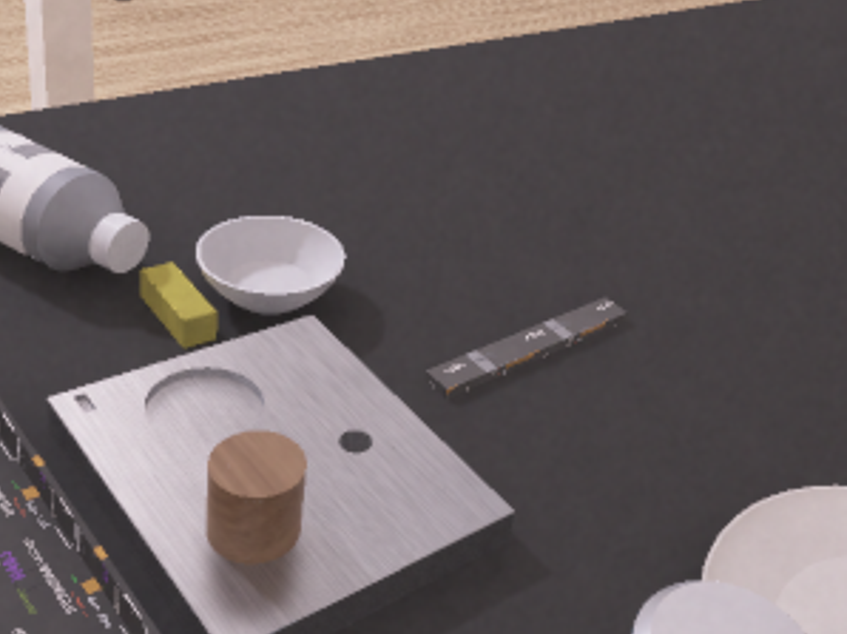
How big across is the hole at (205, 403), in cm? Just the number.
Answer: 5.4
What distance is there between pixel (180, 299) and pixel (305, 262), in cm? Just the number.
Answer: 8.6
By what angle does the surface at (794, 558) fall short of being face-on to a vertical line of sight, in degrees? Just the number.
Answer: 15
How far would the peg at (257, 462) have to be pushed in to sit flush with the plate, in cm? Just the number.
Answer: 3.6
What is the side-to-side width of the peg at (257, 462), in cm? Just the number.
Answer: 3.8
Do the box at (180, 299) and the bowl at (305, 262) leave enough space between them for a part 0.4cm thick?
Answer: Yes.
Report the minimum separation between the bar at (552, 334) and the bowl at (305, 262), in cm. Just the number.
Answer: 7.3
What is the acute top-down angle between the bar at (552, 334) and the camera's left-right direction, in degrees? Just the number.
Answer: 38
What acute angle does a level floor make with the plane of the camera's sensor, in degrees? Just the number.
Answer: 55
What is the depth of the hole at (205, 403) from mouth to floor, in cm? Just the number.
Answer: 0.5
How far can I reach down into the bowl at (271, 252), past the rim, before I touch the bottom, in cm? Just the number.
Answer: 2.1
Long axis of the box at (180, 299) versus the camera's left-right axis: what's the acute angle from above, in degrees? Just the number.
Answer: 55
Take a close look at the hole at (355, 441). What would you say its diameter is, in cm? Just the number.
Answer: 1.6
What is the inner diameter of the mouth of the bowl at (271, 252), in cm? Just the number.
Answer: 7.7
